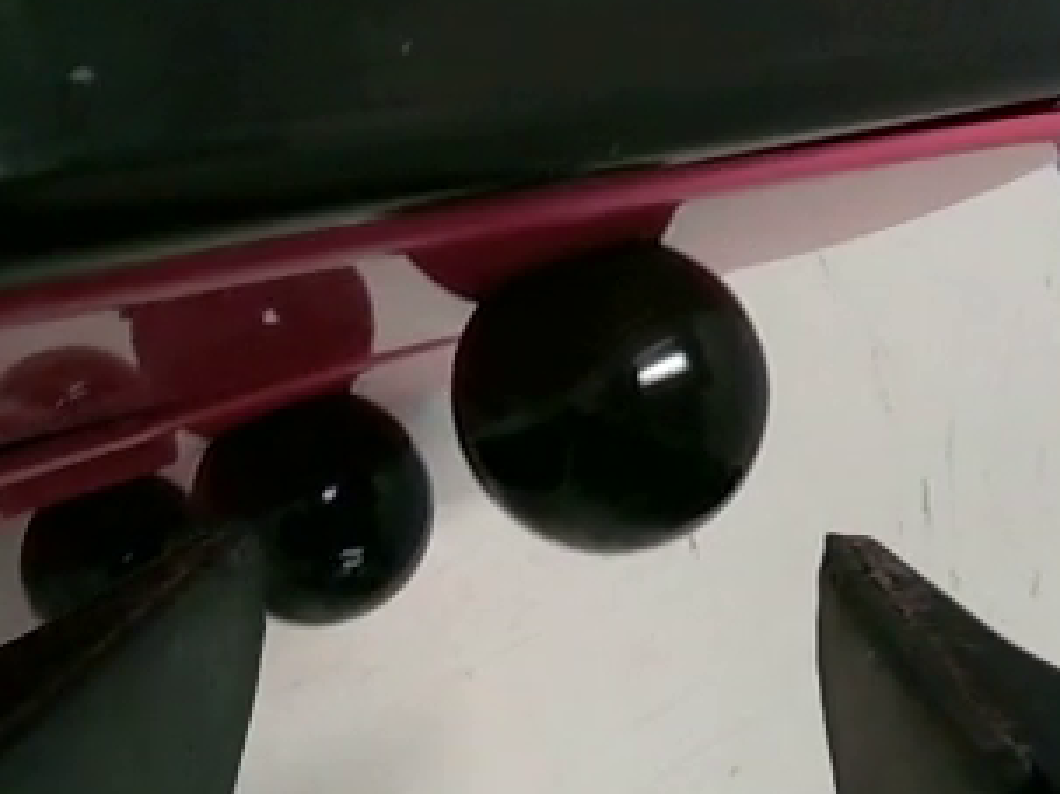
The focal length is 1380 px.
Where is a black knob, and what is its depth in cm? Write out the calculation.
Location: (603, 400)
Opposite edges: (463, 451), (761, 352)
Apparent size = sqrt((761 - 463)**2 + (451 - 352)**2) = 314 px
Actual size ~ 2.9 cm
Distance = focal length * actual size / apparent size = 1380 * 2.9 / 314 = 12.7 cm
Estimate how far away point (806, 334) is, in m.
0.407
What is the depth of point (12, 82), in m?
0.070
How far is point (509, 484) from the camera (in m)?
0.128
